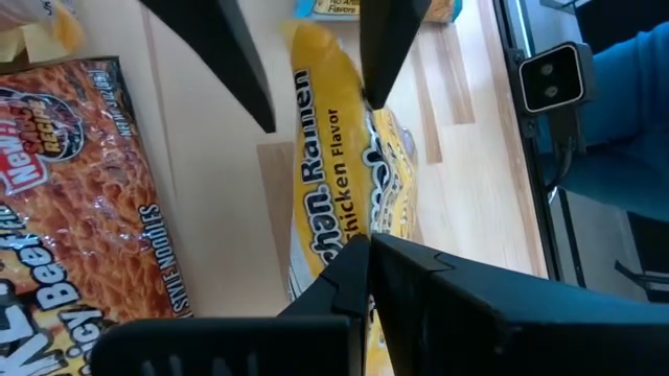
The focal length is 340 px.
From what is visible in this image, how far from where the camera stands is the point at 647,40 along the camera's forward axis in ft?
1.693

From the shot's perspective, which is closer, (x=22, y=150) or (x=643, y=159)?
(x=22, y=150)

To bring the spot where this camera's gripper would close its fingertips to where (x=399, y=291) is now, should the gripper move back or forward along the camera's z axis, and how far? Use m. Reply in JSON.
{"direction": "back", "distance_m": 0.036}

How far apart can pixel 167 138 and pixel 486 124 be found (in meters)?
0.233

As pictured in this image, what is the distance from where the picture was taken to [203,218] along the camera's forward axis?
0.165m

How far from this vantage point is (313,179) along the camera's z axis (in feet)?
0.370

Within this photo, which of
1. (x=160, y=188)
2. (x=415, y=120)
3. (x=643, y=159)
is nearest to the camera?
(x=160, y=188)

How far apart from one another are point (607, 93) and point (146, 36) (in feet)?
2.191

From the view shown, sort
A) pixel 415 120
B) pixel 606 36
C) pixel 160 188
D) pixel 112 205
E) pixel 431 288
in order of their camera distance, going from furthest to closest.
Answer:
pixel 606 36
pixel 415 120
pixel 160 188
pixel 112 205
pixel 431 288

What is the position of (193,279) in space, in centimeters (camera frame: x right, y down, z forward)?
(-6.8, 4.2, 16.0)

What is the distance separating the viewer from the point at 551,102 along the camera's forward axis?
0.266 meters

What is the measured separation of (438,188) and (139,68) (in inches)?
7.59

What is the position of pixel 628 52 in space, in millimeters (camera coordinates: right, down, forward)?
(463, -221, 533)

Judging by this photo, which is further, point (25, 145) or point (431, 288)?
point (25, 145)

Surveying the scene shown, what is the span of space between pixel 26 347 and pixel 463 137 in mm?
261

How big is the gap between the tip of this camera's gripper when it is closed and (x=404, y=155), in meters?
0.046

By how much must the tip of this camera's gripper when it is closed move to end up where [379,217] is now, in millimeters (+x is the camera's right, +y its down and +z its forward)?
(4, -10, 3)

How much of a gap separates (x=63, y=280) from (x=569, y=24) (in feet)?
7.701

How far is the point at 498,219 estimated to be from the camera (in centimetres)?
26.8

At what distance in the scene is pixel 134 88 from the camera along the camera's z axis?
0.514ft

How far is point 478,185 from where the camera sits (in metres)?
0.261

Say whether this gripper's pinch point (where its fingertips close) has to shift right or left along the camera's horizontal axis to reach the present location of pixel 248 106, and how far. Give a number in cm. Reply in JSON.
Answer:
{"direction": "left", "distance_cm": 3.8}

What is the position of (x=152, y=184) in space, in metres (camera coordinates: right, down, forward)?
(-0.078, -0.003, 0.142)

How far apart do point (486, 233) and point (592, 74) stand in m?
0.144

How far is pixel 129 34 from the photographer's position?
6.20 inches

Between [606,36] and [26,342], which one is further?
[606,36]

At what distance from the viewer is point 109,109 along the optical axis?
0.444 ft
